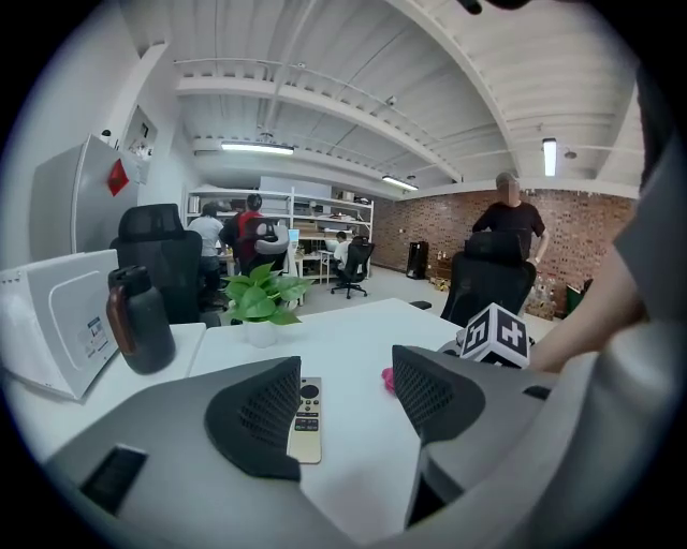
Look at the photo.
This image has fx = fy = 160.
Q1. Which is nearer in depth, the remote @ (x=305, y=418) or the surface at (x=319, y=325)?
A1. The remote @ (x=305, y=418)

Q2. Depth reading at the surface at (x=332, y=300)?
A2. 2.6 metres

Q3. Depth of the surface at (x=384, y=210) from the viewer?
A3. 5.3 metres

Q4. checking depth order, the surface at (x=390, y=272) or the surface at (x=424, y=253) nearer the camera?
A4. The surface at (x=424, y=253)

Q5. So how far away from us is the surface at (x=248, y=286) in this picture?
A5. 0.4 metres

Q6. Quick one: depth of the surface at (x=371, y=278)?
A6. 4.1 metres

